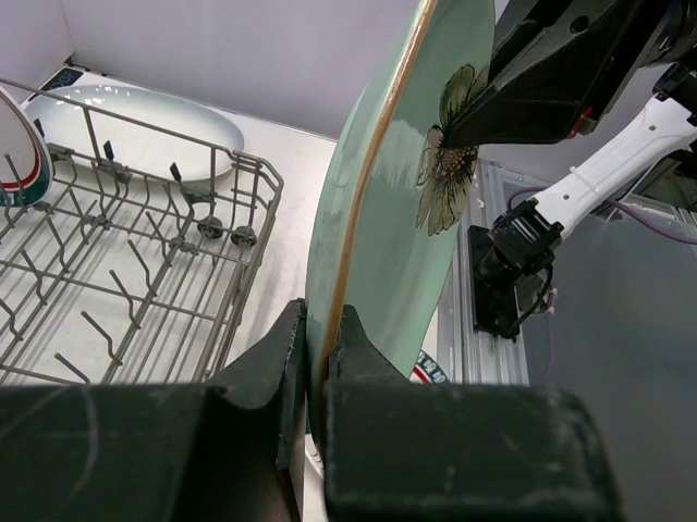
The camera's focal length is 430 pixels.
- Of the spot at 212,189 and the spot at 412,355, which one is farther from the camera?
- The spot at 212,189
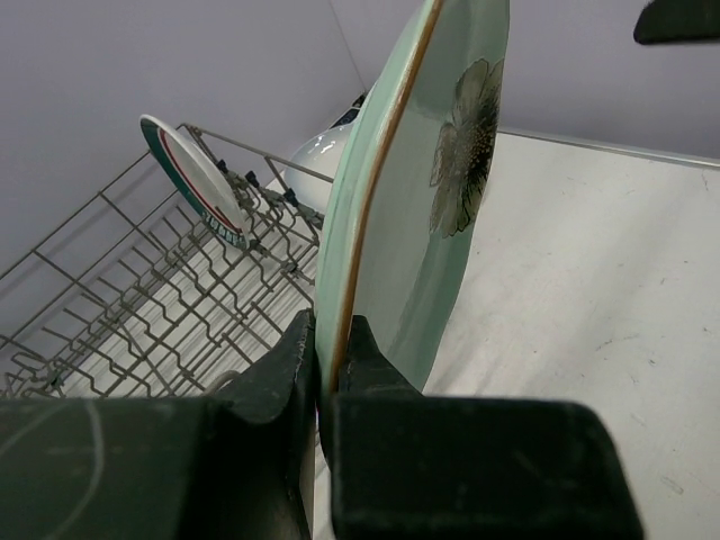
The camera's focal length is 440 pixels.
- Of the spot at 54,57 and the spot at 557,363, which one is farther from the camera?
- The spot at 54,57
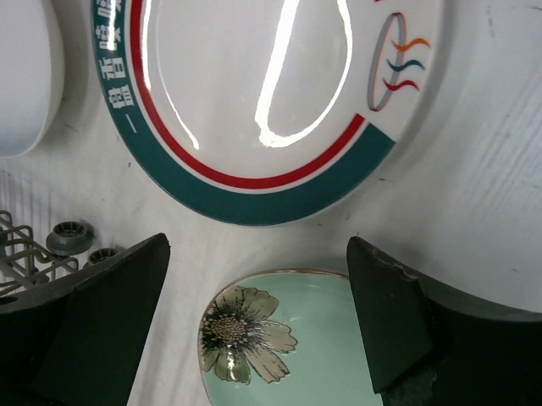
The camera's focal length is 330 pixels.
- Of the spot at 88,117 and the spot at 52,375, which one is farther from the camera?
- The spot at 88,117
